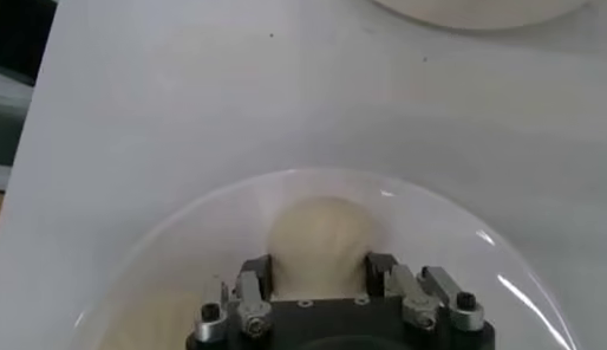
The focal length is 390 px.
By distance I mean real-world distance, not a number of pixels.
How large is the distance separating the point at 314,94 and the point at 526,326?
20.2 cm

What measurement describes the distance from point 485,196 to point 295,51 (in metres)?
0.167

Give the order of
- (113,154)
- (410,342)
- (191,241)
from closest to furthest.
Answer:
(410,342) < (191,241) < (113,154)

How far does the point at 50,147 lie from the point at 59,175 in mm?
21

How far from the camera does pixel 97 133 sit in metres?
0.265

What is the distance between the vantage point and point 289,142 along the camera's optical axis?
27.0cm

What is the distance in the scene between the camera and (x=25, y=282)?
0.245 metres

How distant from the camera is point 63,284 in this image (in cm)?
24.7

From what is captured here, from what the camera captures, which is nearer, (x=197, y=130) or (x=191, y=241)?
(x=191, y=241)

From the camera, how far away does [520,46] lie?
0.287 metres

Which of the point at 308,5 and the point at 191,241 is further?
the point at 308,5

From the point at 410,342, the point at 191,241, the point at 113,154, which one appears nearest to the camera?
the point at 410,342

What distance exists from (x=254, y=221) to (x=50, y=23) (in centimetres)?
74.8

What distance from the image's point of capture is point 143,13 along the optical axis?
0.282 meters

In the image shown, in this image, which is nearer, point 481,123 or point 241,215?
point 241,215

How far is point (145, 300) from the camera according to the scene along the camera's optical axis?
0.759 feet

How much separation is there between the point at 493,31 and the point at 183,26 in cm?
22.8

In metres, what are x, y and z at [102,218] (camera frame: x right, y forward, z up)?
(-0.132, 0.255, -0.028)

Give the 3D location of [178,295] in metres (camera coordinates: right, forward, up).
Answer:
(-0.075, 0.234, -0.072)

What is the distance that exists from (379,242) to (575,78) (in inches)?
7.56

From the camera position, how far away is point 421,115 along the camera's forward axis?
10.89 inches

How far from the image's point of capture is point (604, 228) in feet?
0.872

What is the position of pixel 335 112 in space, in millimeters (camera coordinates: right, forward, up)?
(23, 275, 43)
